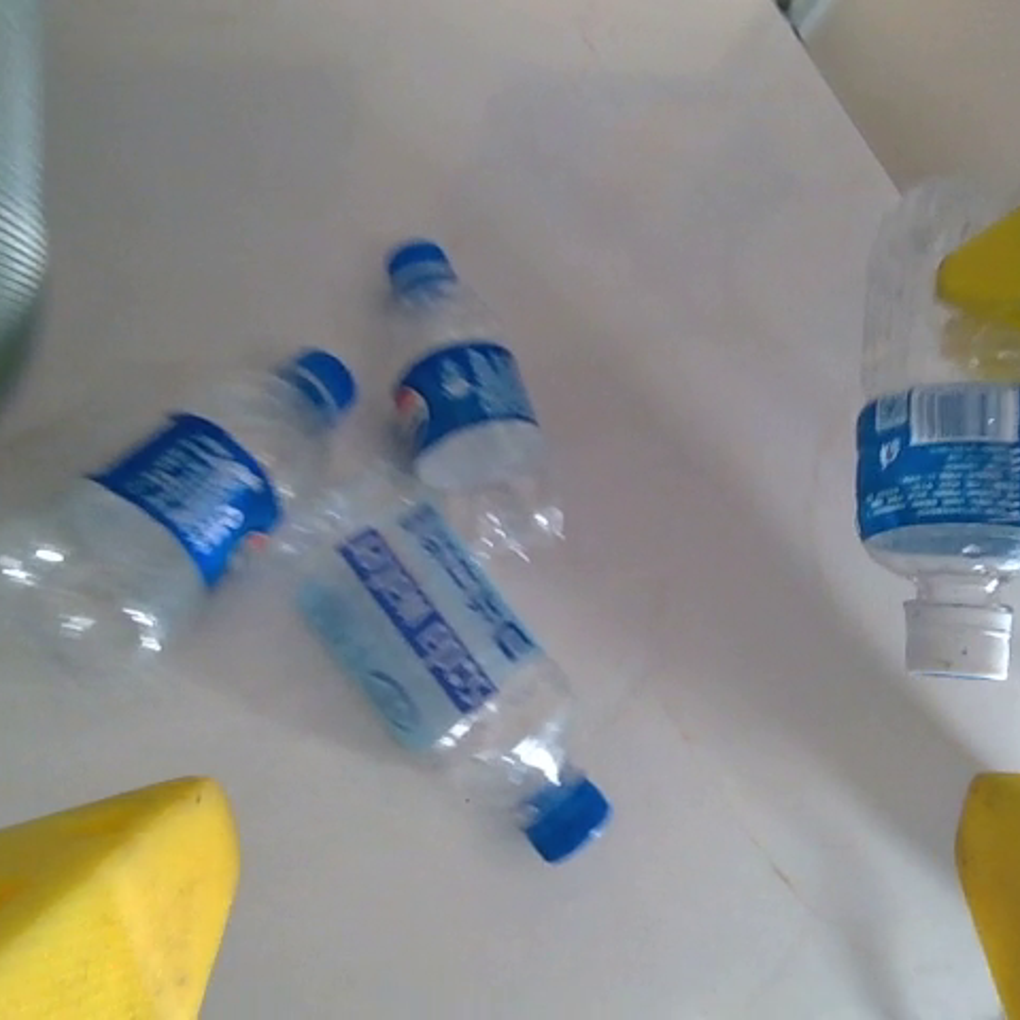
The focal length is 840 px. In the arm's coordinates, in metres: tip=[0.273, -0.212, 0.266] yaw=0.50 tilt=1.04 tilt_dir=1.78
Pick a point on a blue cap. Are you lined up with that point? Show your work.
Blue cap: pixel (572, 812)
Going straight down, the gripper lands at: (282, 932)
Offset right in the image ≈ 0.091 m
Offset up in the image ≈ 0.040 m
Image right, in the arm's axes = (cos(yaw), sin(yaw)) = (cos(0.50), sin(0.50)) = (0.878, 0.479)
Image up, in the arm's axes = (-sin(yaw), cos(yaw)) = (-0.479, 0.878)
Move = offset right * image right + offset up * image up = 0.091 * (0.878, 0.479) + 0.040 * (-0.479, 0.878) = (0.061, 0.079) m
New position = tip + move = (0.273, -0.212) + (0.061, 0.079) = (0.334, -0.133) m
Length of the move = sqrt(0.061^2 + 0.079^2) = 0.100 m
Lined up (within 0.02 m)? 0.100 >= 0.02, so no
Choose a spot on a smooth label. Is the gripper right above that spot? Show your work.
Smooth label: pixel (190, 477)
Going straight down, the gripper lands at: (282, 932)
Offset right in the image ≈ -0.061 m
Offset up in the image ≈ 0.132 m
Image right, in the arm's axes = (cos(yaw), sin(yaw)) = (cos(0.50), sin(0.50)) = (0.878, 0.479)
Image up, in the arm's axes = (-sin(yaw), cos(yaw)) = (-0.479, 0.878)
Move = offset right * image right + offset up * image up = -0.061 * (0.878, 0.479) + 0.132 * (-0.479, 0.878) = (-0.117, 0.087) m
New position = tip + move = (0.273, -0.212) + (-0.117, 0.087) = (0.156, -0.125) m
Length of the move = sqrt((-0.117)^2 + 0.087^2) = 0.146 m
Lined up (within 0.02 m)? 0.146 >= 0.02, so no
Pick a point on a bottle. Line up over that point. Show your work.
Bottle: pixel (105, 574)
Going straight down, the gripper lands at: (282, 932)
Offset right in the image ≈ -0.077 m
Offset up in the image ≈ 0.095 m
Image right, in the arm's axes = (cos(yaw), sin(yaw)) = (cos(0.50), sin(0.50)) = (0.878, 0.479)
Image up, in the arm's axes = (-sin(yaw), cos(yaw)) = (-0.479, 0.878)
Move = offset right * image right + offset up * image up = -0.077 * (0.878, 0.479) + 0.095 * (-0.479, 0.878) = (-0.113, 0.047) m
New position = tip + move = (0.273, -0.212) + (-0.113, 0.047) = (0.160, -0.165) m
Length of the move = sqrt((-0.113)^2 + 0.047^2) = 0.122 m
Lined up before moving (within 0.02 m)? 0.122 >= 0.02, so no
